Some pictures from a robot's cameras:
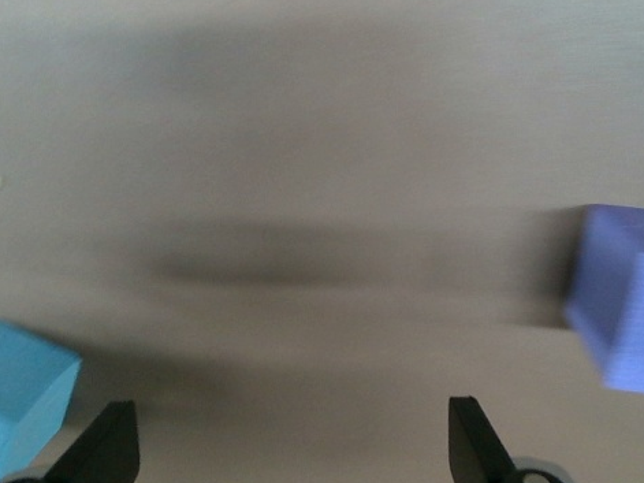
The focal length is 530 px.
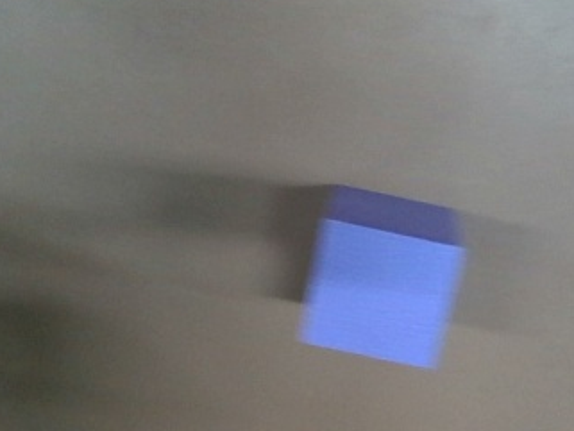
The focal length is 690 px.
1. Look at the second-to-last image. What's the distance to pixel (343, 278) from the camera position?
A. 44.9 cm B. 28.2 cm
B
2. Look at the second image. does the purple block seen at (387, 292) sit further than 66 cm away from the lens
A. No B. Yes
A
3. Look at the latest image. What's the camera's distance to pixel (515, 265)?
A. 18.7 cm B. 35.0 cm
B
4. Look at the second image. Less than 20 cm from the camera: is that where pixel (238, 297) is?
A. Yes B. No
B
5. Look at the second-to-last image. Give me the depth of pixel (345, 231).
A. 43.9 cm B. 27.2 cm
B
